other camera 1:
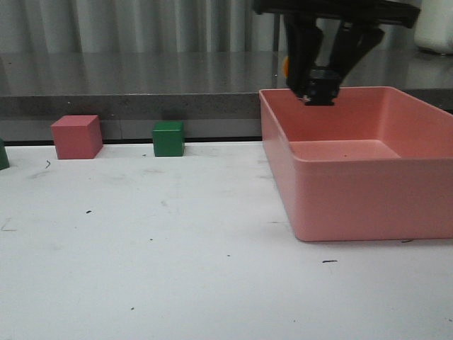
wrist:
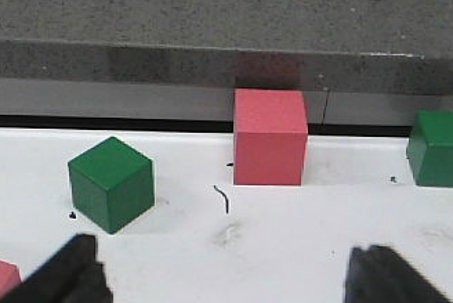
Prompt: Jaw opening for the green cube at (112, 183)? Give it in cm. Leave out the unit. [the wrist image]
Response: 7.3

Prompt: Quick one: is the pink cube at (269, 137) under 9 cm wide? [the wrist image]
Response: yes

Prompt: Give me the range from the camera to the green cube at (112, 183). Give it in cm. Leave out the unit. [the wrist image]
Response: 51.4

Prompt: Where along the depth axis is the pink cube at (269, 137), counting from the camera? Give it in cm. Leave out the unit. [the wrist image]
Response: 55.3

